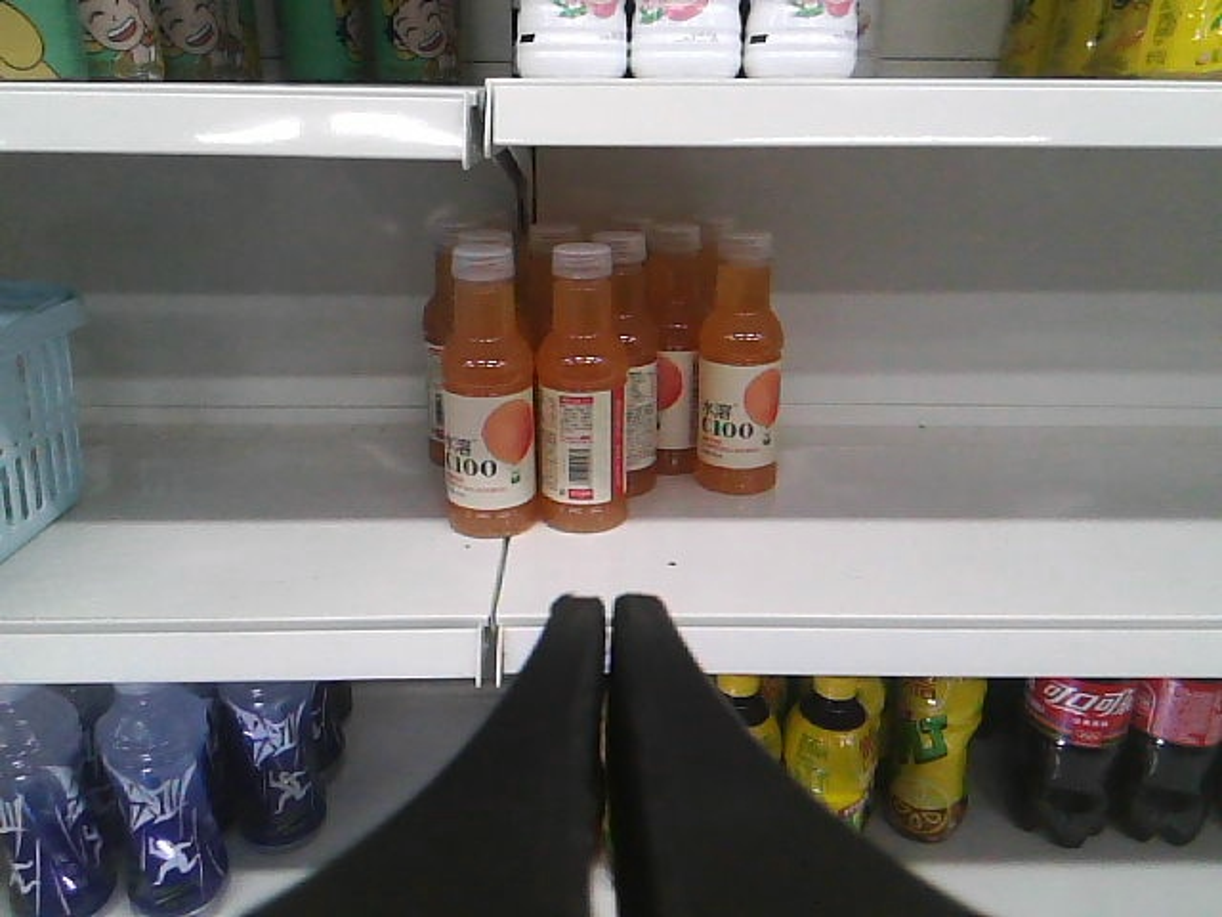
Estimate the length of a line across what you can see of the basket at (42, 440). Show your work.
True size ≈ 17.1 cm
Edge pixels: (42, 285), (42, 530)
Size in the image = 530 - 285 = 245 px
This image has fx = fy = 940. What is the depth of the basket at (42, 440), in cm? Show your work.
Distance from the camera = focal length × true size / size in the image = 940 × 17.1 / 245 = 65.6 cm
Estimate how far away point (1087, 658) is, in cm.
56.6
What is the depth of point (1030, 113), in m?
0.452
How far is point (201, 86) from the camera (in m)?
0.446
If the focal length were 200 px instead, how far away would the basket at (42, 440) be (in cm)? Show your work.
Distance from the camera = focal length × true size / size in the image = 200 × 17.1 / 245 = 14.0 cm
